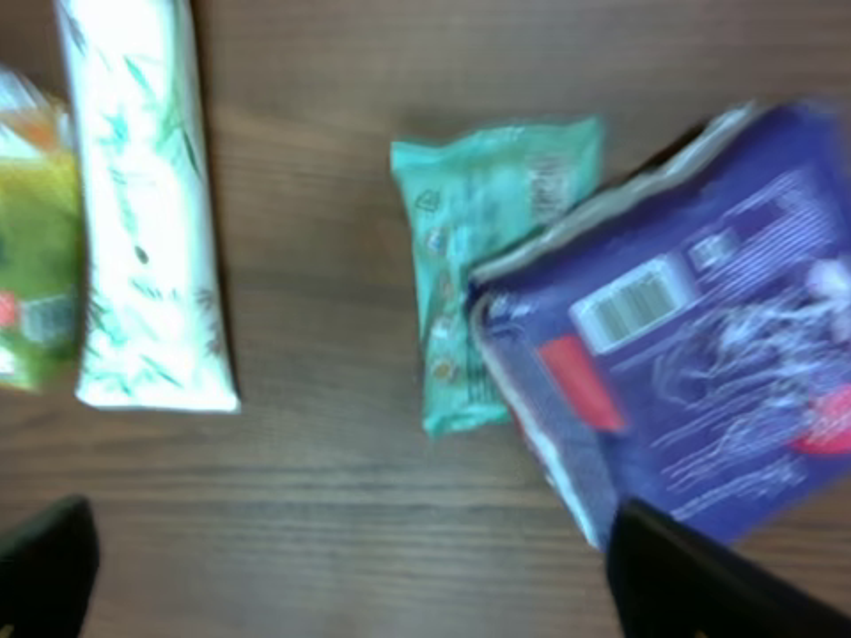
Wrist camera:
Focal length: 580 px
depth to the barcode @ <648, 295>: 17.7 centimetres.
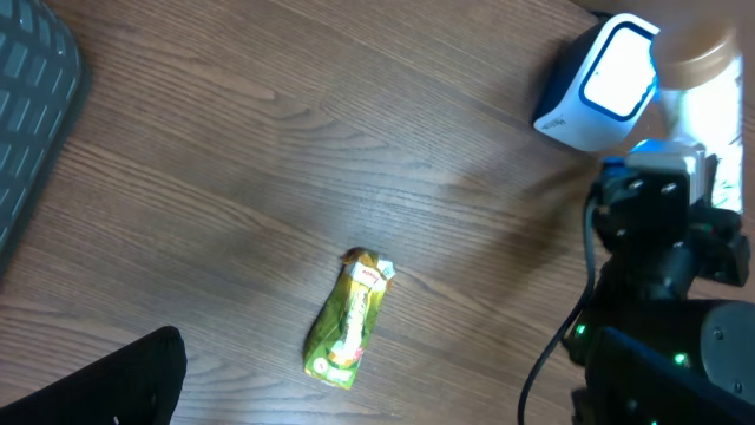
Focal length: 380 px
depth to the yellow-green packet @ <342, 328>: 37.9 centimetres.
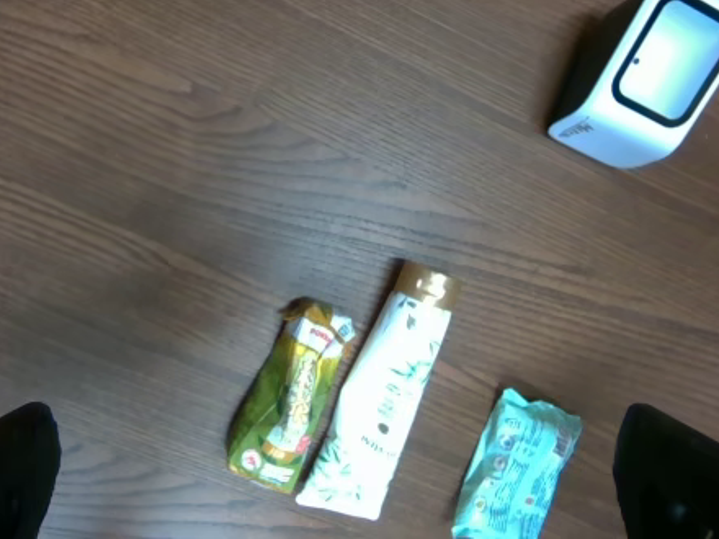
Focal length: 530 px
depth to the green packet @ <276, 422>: 38.0 centimetres.
